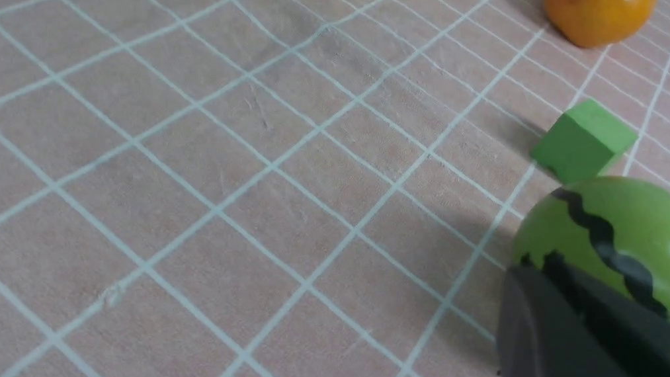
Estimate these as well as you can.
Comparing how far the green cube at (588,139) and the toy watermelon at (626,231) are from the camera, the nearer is the toy watermelon.
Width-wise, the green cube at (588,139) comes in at 3.5 cm.
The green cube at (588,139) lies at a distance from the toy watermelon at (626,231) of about 11.9 cm.
